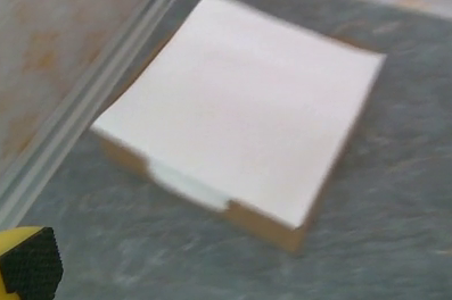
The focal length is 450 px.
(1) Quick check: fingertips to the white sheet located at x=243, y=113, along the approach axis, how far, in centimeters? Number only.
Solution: 28.5
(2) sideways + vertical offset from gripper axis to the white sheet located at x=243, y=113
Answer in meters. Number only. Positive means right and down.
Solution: [-0.031, 0.128]
